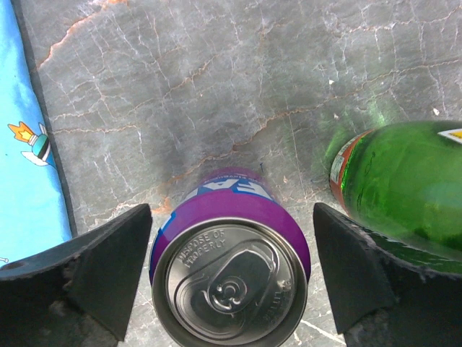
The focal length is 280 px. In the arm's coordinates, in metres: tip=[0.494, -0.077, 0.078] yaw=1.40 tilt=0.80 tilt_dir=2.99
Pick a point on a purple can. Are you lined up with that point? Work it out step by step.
Purple can: pixel (229, 249)
Spot straight below the gripper: (230, 209)
Gap right in the image ≈ 0.001 m
Gap up in the image ≈ -0.002 m
Image right, in the arm's axes = (cos(yaw), sin(yaw)) = (cos(1.40), sin(1.40)) = (0.170, 0.985)
Image up, in the arm's axes = (-sin(yaw), cos(yaw)) = (-0.985, 0.170)
Move = gap right * image right + gap up * image up = 0.001 * (0.170, 0.985) + (-0.002) * (-0.985, 0.170) = (0.002, 0.001) m
New position = tip + move = (0.494, -0.077) + (0.002, 0.001) = (0.496, -0.076) m
Length of the move = sqrt(0.002^2 + 0.001^2) = 0.002 m
Lined up (within 0.02 m)? 0.002 < 0.02, so yes
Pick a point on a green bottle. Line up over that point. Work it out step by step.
Green bottle: pixel (404, 183)
Spot straight below the gripper: (230, 209)
Gap right in the image ≈ 0.073 m
Gap up in the image ≈ 0.018 m
Image right, in the arm's axes = (cos(yaw), sin(yaw)) = (cos(1.40), sin(1.40)) = (0.170, 0.985)
Image up, in the arm's axes = (-sin(yaw), cos(yaw)) = (-0.985, 0.170)
Move = gap right * image right + gap up * image up = 0.073 * (0.170, 0.985) + 0.018 * (-0.985, 0.170) = (-0.005, 0.075) m
New position = tip + move = (0.494, -0.077) + (-0.005, 0.075) = (0.489, -0.002) m
Length of the move = sqrt((-0.005)^2 + 0.075^2) = 0.075 m
Lined up before the move (within 0.02 m)? 0.075 >= 0.02, so no
